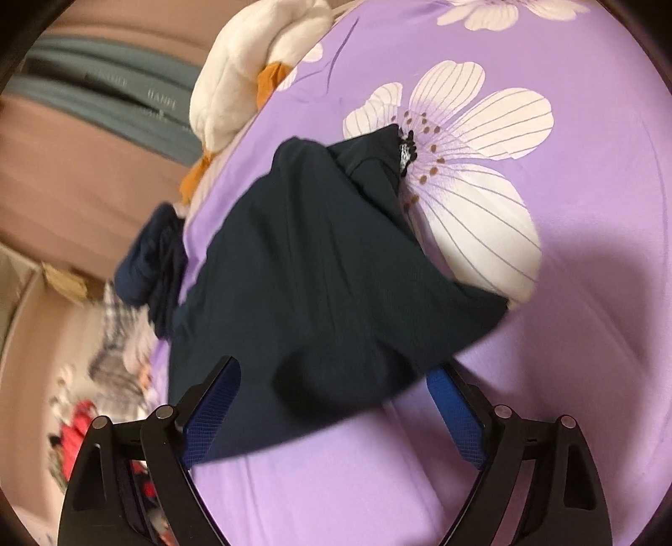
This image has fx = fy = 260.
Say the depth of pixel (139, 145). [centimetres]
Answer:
I'd estimate 74.3 centimetres.
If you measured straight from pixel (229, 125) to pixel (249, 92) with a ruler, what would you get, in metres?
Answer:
The distance is about 0.095 metres.
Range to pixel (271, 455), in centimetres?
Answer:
14.8 centimetres, roughly.
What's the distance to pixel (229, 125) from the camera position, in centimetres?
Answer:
I'd estimate 45.9 centimetres.
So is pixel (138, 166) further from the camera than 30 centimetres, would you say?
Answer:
yes
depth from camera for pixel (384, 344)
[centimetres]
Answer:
Roughly 10.2 centimetres.
